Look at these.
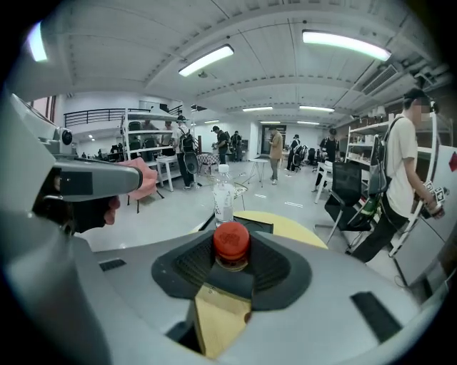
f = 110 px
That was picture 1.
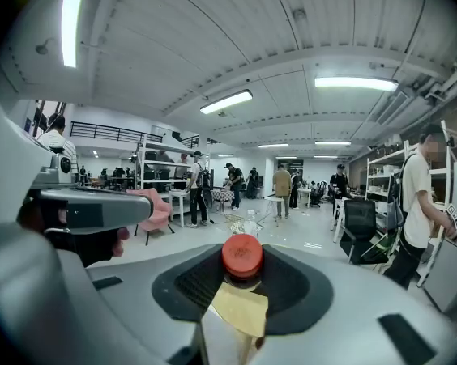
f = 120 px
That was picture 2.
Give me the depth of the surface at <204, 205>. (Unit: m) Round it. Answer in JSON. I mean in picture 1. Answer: {"value_m": 1.9}
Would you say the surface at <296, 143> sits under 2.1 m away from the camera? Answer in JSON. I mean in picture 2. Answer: {"value": false}
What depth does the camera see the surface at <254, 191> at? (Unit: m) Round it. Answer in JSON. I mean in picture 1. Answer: {"value_m": 2.5}
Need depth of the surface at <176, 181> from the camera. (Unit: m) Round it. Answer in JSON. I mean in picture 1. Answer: {"value_m": 2.9}
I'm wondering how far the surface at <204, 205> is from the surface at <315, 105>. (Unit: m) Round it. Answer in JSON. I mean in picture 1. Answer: {"value_m": 5.3}
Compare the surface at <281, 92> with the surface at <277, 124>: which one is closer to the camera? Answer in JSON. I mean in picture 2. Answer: {"value": "surface at <281, 92>"}
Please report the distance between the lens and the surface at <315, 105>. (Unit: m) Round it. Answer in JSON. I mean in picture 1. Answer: {"value_m": 3.2}
